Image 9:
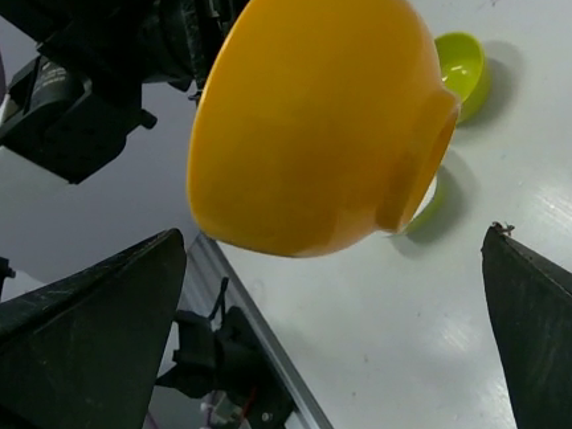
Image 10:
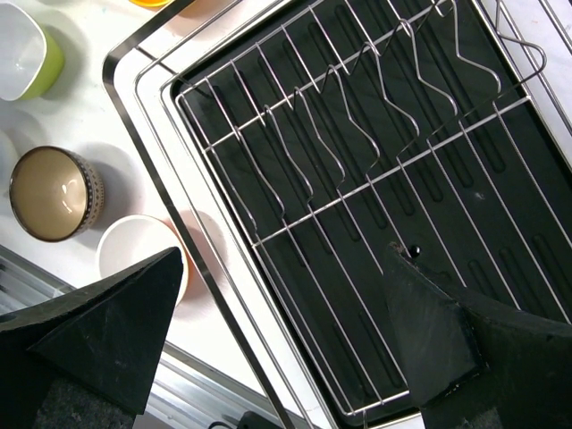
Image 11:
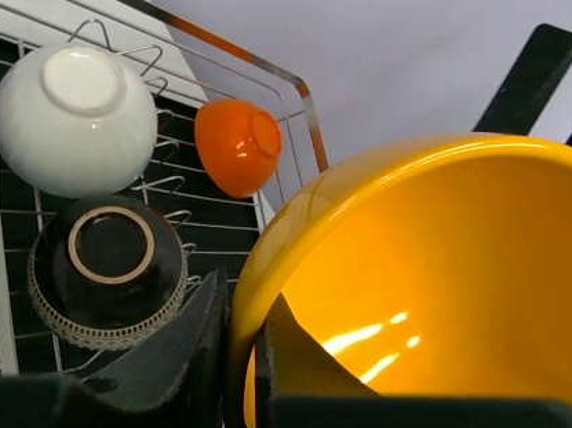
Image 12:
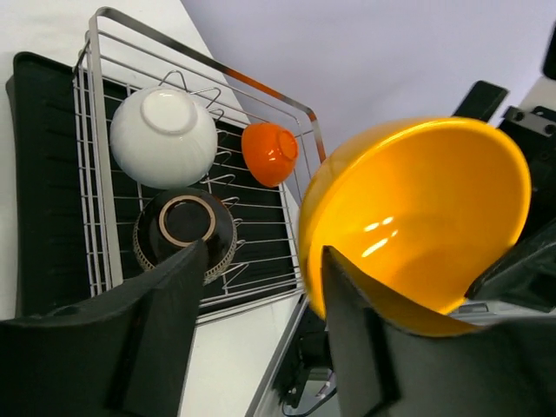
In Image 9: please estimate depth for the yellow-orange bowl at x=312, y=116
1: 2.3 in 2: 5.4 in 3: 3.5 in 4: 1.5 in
2
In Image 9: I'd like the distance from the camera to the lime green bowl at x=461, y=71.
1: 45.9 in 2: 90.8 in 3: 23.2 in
3
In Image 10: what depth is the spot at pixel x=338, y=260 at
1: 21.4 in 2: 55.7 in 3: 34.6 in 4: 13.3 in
4
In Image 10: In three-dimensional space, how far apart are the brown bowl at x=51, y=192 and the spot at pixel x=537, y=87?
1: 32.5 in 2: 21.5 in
2
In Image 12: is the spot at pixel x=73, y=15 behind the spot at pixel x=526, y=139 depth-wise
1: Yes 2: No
1
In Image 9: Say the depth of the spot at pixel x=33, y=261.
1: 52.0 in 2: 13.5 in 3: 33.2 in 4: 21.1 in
3
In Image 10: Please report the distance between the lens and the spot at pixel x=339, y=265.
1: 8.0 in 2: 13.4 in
2
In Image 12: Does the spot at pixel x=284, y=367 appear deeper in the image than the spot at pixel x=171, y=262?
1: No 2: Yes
2
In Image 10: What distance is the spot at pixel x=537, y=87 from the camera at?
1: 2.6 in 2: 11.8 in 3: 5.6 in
2
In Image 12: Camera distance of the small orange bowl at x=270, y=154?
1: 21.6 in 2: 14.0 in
1
